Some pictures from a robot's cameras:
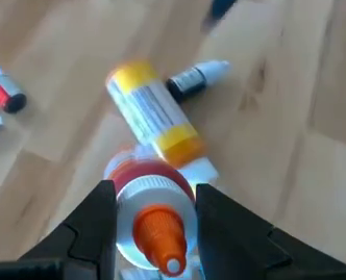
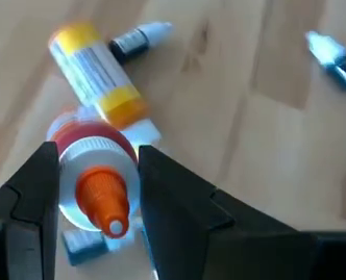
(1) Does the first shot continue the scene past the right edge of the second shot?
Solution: No.
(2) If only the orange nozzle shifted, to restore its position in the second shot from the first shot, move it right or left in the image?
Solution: Left.
